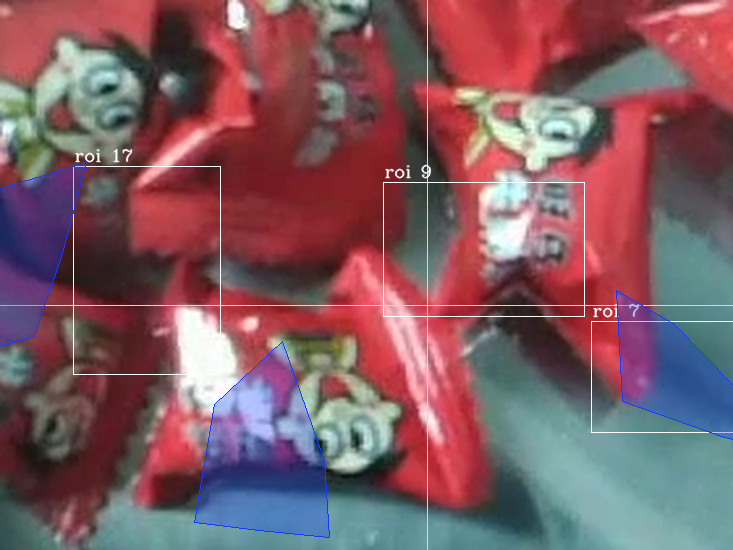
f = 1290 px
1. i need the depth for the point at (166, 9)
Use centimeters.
12.6
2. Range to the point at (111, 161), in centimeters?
12.5
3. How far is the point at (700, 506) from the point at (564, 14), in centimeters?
5.5
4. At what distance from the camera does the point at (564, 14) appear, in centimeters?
13.6
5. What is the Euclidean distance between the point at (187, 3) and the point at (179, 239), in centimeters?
2.3
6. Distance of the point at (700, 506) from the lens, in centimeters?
14.1
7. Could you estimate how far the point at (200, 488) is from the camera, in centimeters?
13.2
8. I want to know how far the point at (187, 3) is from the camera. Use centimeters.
12.7
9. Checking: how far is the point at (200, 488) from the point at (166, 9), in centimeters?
4.8
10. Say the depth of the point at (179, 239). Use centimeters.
12.6
